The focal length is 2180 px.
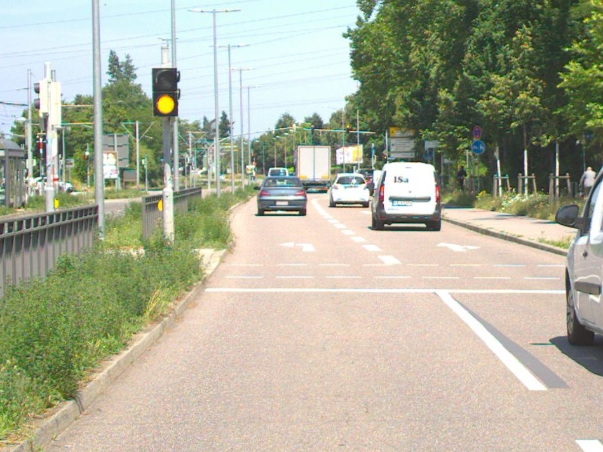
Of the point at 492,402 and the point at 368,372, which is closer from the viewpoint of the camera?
the point at 492,402

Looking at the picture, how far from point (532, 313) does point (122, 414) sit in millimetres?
10495

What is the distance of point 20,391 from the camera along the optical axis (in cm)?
1168

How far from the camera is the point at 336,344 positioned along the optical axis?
19.3m

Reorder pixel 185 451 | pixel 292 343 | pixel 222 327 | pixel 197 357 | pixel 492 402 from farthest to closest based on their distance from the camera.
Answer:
1. pixel 222 327
2. pixel 292 343
3. pixel 197 357
4. pixel 492 402
5. pixel 185 451

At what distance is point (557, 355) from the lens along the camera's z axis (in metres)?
18.1

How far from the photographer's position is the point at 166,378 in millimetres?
16071

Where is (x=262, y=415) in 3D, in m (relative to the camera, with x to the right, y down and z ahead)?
(-0.24, 1.17, 13.59)

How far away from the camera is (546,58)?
2960 inches

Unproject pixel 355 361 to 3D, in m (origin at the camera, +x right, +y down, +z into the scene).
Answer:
(0.43, 1.08, 17.34)

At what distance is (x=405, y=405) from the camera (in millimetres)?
14178

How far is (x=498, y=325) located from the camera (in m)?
21.7

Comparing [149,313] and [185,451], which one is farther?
[149,313]

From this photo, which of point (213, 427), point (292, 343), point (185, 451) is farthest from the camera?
point (292, 343)

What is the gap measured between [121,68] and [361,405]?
27198 mm

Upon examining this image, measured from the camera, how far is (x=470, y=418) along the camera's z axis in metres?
13.5

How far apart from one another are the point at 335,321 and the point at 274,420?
9.01 meters

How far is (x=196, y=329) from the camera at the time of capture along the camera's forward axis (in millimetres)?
20986

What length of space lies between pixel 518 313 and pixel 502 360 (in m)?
5.93

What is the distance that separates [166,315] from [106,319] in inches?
186

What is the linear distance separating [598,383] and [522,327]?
220 inches

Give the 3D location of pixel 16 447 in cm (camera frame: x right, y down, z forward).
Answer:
(-144, 111, 1109)

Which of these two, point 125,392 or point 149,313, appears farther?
point 149,313
